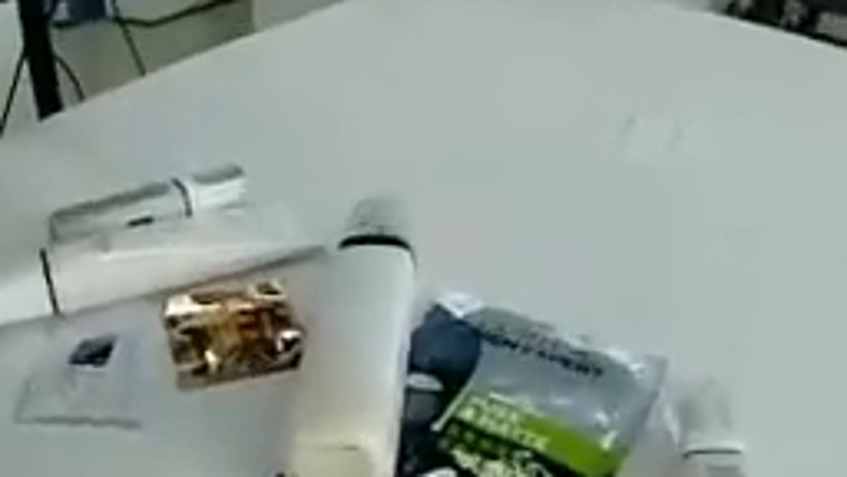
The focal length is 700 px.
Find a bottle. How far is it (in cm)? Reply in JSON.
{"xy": [352, 369], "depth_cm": 25.6}
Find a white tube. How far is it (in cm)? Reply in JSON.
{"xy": [81, 276], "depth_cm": 33.6}
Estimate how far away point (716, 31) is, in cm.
84.9
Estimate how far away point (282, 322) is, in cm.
33.9
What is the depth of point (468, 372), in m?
0.301
